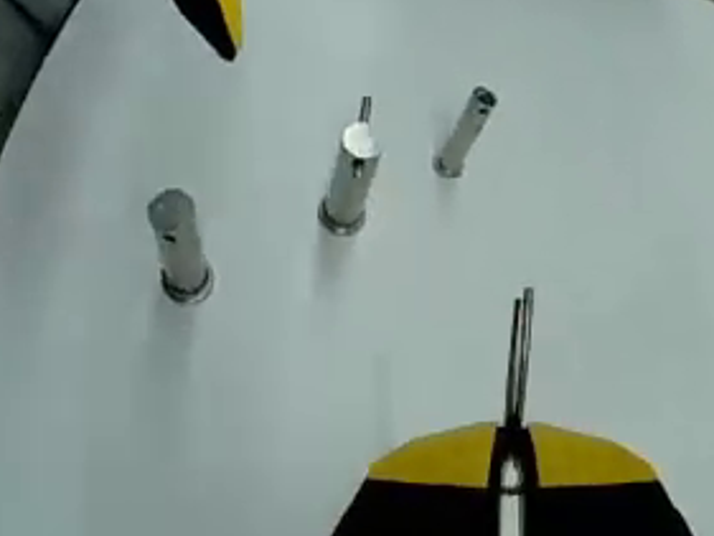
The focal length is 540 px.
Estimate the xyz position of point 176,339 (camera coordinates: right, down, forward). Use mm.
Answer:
(-84, 34, 240)

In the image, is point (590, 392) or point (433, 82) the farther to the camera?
point (433, 82)

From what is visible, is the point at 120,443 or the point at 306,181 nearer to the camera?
the point at 120,443

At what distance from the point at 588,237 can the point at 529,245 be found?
43 mm

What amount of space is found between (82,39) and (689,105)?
0.490 meters

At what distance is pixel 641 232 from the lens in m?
0.317

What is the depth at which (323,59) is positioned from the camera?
332 millimetres

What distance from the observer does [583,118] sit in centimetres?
35.5

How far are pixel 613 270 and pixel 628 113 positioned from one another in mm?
153

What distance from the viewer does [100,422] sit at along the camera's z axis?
0.216m

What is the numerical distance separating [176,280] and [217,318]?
2.6cm

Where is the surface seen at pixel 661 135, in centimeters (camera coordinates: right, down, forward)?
(23.8, -10.2, 36.7)

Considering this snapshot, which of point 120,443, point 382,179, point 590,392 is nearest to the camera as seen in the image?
point 120,443

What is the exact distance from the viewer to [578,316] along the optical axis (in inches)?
11.08

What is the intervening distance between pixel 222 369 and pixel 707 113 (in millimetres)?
445

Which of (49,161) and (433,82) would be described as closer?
(49,161)

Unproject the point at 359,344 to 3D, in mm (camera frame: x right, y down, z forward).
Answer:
(1, 36, 255)

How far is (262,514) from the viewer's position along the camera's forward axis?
213 millimetres

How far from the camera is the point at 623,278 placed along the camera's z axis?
0.979 feet

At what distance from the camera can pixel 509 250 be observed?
293 mm

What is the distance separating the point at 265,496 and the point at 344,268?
118 mm

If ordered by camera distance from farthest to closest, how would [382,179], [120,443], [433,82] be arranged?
[433,82] → [382,179] → [120,443]

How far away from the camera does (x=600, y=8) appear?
43.4cm
